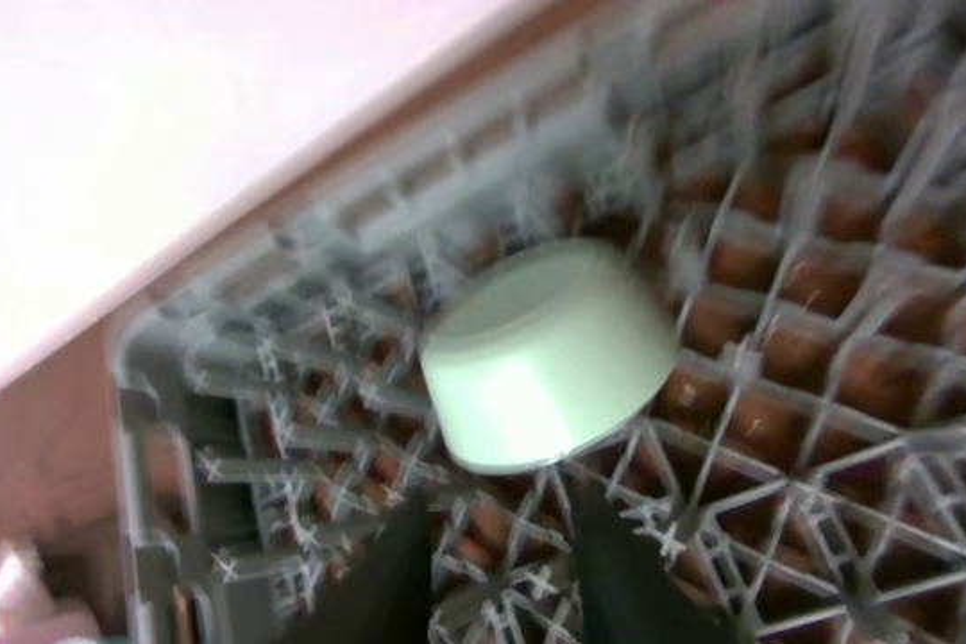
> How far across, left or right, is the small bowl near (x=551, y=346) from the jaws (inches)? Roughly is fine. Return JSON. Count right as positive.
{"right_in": 1}
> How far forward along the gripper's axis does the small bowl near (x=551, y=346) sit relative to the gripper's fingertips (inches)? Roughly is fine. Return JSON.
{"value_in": 6}
